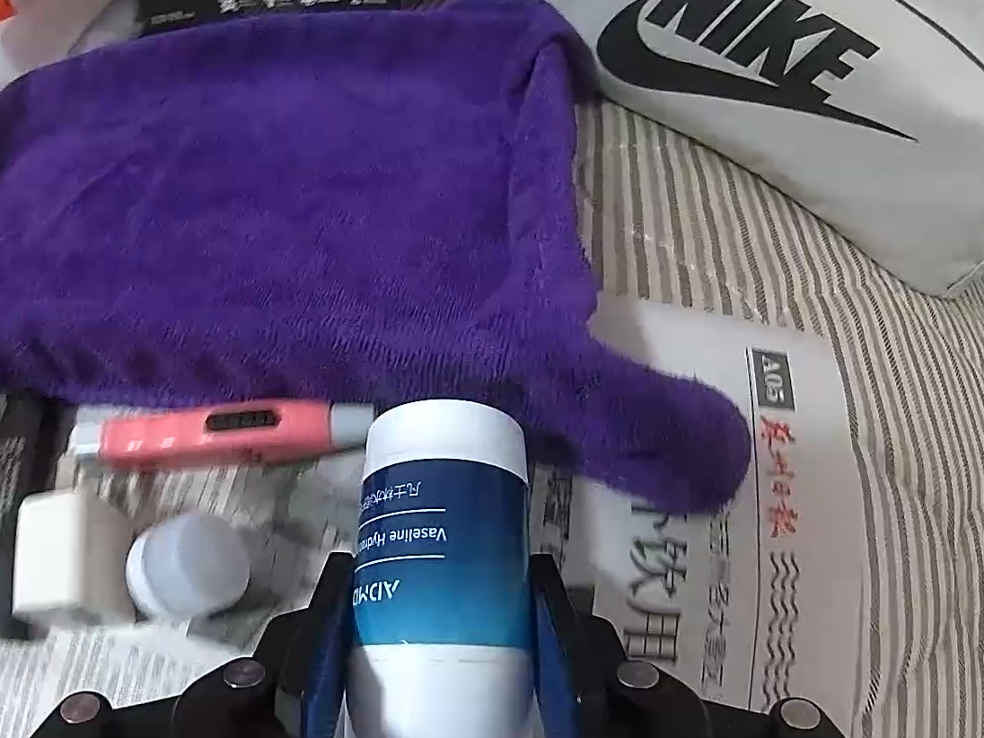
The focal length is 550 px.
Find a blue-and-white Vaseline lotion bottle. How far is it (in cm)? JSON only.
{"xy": [442, 663], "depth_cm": 8.6}
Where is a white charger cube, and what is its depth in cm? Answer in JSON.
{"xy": [73, 540], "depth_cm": 10.4}
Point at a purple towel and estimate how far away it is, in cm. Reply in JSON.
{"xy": [332, 205], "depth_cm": 18.5}
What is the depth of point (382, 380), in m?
0.122
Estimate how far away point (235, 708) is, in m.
0.067
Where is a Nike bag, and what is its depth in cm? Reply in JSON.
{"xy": [746, 10], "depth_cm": 14.9}
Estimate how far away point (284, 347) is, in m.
0.118
